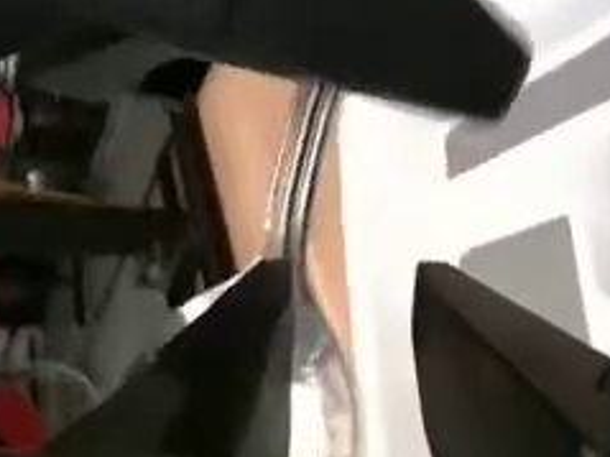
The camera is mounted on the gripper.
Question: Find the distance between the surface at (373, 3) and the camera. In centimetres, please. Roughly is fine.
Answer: 10 cm

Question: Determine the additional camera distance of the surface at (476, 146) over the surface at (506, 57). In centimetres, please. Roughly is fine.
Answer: 26 cm

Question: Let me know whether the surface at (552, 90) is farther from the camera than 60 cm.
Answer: No

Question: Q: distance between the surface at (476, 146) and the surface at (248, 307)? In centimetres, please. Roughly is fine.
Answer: 29 cm

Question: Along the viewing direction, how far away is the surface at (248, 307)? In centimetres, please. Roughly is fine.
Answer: 9 cm

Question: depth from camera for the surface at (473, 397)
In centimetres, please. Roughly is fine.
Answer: 8 cm

